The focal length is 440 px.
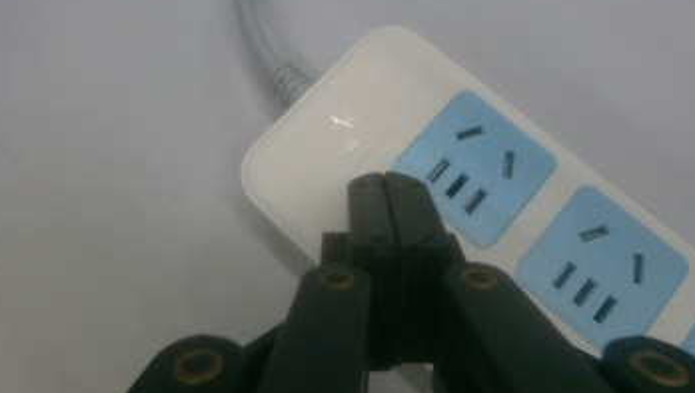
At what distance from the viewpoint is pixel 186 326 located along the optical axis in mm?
139

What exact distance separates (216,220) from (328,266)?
81 millimetres

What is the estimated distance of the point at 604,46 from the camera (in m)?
0.160

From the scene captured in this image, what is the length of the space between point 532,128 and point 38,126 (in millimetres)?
166

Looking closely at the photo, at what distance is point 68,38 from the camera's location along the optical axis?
161 millimetres

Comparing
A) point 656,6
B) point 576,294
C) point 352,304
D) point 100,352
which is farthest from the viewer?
point 656,6

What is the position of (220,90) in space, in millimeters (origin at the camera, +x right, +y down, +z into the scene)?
(-46, -39, 156)

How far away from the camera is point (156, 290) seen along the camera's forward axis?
0.141 metres

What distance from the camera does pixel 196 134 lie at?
153 mm

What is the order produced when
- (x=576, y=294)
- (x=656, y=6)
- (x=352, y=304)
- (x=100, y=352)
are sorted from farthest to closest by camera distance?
(x=656, y=6)
(x=100, y=352)
(x=576, y=294)
(x=352, y=304)

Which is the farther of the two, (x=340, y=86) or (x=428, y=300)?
(x=340, y=86)

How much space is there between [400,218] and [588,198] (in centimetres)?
6.4

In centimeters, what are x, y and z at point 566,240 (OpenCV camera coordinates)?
(5.8, 1.2, 11.5)

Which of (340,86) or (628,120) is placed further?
(628,120)

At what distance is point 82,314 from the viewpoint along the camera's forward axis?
0.459 ft

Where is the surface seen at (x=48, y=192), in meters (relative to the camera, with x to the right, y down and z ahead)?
(-0.103, -0.001, 0.148)

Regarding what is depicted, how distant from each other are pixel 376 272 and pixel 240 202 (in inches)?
3.19

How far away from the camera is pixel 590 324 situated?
11.0 centimetres

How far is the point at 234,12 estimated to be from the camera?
0.163 metres

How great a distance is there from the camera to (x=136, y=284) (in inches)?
5.58

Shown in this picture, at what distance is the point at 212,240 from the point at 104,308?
0.040m

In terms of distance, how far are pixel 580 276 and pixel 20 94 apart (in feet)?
0.637

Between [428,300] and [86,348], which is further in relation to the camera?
[86,348]
